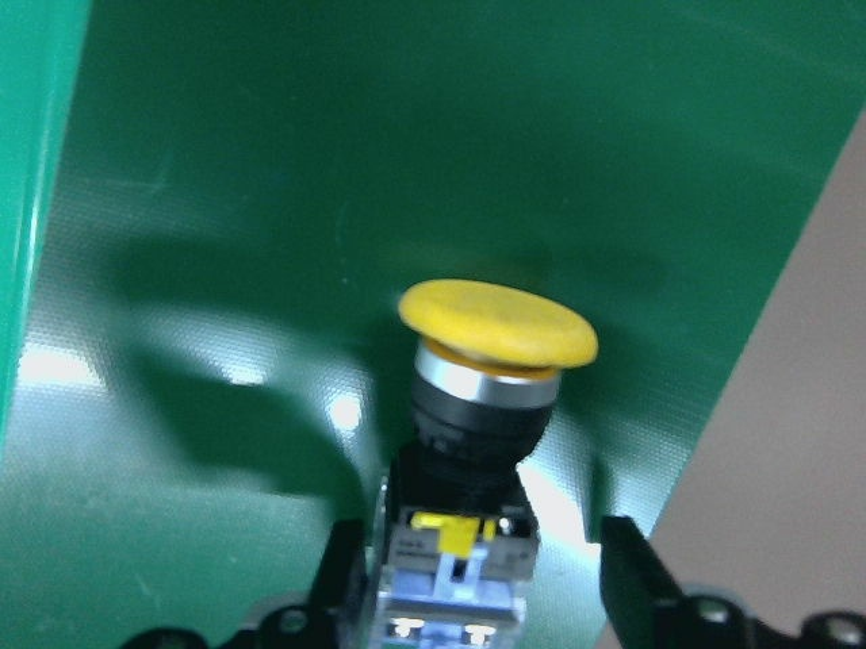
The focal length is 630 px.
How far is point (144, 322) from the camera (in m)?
0.127
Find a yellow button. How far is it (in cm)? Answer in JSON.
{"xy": [494, 323], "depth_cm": 11.4}
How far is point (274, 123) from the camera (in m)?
0.119
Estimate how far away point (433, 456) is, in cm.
12.6
